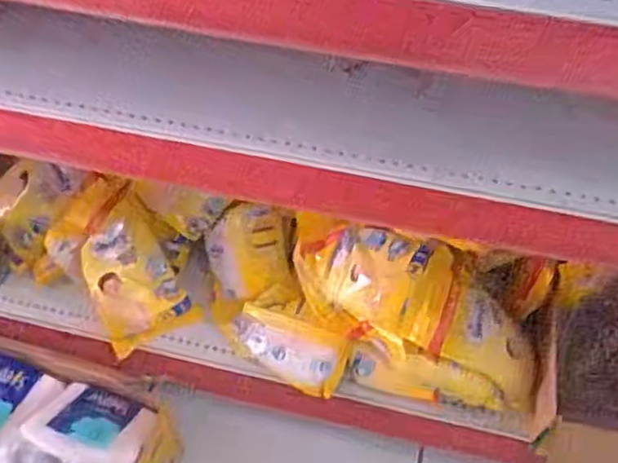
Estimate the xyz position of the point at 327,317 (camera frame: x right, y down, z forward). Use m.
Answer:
(0.024, 0.111, 0.847)

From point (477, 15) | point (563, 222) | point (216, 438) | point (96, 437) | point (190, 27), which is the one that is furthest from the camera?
point (216, 438)

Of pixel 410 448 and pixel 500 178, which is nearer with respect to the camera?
pixel 500 178

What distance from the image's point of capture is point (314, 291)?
2.786 ft

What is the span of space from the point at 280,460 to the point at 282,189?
46.5cm

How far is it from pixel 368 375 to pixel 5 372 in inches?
17.60

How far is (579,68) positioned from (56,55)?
47.6 centimetres

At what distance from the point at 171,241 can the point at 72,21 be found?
366 mm

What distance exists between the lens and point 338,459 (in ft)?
2.935

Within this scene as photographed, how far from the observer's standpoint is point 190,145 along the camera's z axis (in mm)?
613

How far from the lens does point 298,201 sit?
0.608 m

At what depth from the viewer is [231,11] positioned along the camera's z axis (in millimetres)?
449

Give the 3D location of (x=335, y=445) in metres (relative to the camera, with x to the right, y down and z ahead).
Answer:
(0.037, 0.293, 0.896)

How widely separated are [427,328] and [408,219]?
22.2cm

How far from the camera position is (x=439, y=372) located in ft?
2.612

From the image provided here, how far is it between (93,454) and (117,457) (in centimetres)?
2.5

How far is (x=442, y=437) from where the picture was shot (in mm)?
865

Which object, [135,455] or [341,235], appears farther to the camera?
[341,235]

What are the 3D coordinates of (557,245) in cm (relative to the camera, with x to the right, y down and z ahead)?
(22.0, 1.3, 58.0)

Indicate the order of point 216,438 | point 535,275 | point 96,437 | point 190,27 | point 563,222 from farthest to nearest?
1. point 216,438
2. point 535,275
3. point 96,437
4. point 563,222
5. point 190,27

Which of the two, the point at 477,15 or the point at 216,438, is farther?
the point at 216,438

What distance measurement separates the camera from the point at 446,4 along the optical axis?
419 millimetres

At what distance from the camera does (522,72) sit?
1.433 ft
